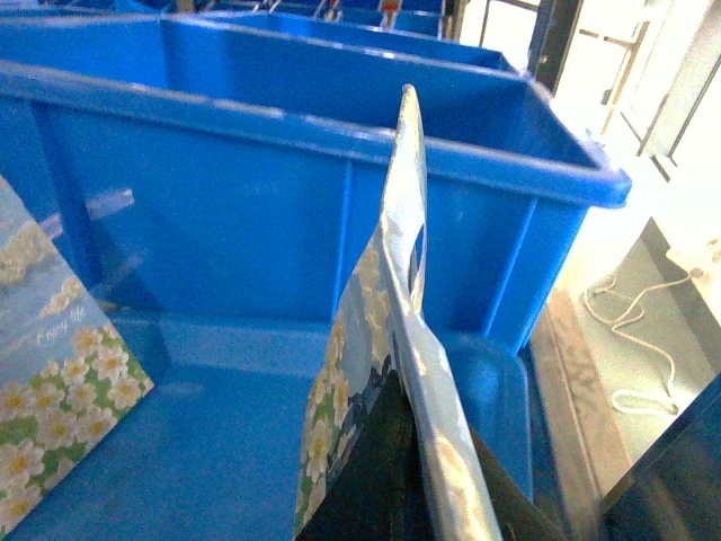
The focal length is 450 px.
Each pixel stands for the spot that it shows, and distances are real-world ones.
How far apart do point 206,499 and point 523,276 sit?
222mm

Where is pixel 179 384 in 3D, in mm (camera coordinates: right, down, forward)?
(-130, 71, 305)

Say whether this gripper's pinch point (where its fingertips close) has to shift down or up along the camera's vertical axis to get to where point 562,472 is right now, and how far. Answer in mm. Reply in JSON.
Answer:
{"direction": "down", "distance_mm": 88}

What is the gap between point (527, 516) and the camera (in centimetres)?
6.3

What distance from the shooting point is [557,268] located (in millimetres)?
272

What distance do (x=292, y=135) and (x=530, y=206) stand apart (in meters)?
0.134

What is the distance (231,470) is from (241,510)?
0.96 inches

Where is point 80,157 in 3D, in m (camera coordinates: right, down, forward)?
(-0.177, -0.075, 0.272)

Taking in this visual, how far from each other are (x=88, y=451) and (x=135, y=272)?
4.78 inches

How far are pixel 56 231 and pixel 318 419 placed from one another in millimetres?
258

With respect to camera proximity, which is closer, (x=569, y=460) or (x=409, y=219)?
(x=409, y=219)

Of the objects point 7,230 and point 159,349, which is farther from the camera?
point 159,349

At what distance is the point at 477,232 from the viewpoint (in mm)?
262

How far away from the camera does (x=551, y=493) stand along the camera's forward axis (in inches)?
10.14

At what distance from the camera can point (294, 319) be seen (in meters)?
0.318

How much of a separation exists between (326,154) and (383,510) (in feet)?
0.694

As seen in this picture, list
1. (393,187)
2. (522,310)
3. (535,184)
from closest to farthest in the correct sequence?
1. (393,187)
2. (535,184)
3. (522,310)

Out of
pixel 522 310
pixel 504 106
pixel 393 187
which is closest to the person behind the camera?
pixel 393 187

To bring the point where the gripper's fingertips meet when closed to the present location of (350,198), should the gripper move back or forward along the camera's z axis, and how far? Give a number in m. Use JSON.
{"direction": "forward", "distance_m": 0.159}

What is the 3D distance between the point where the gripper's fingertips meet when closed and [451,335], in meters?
0.207

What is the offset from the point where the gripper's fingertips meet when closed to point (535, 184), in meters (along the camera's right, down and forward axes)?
(0.077, -0.073, 0.134)

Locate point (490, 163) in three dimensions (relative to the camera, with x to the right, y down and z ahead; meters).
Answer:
(0.062, -0.061, 0.234)

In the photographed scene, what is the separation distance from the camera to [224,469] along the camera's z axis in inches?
10.25

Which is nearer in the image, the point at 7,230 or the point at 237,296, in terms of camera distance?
the point at 7,230

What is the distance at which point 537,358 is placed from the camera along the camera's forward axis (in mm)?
324

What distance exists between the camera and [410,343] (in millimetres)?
81

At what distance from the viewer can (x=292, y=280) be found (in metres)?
0.300
